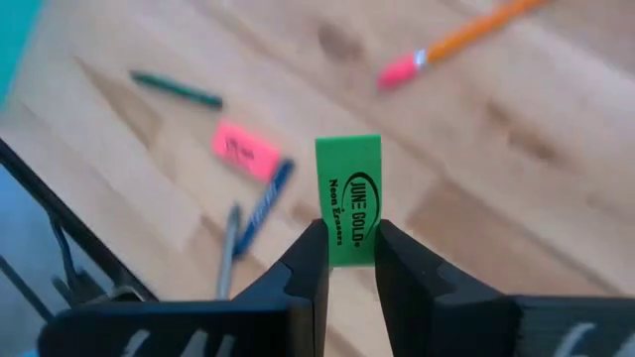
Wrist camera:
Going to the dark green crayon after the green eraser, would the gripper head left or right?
left
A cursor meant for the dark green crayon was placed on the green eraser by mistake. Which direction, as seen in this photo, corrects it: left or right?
left
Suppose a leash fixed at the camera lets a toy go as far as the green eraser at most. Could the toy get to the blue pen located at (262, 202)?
no
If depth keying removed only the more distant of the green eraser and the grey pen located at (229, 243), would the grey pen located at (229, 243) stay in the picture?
no
